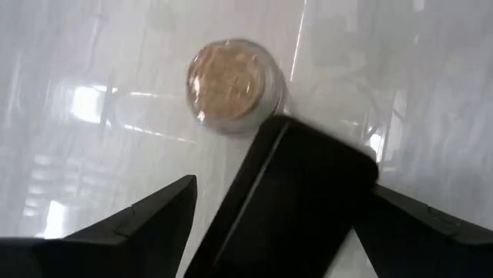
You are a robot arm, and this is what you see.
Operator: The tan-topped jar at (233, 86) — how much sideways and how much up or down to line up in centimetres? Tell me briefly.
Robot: Correction is 1.6cm to the left and 4.3cm up.
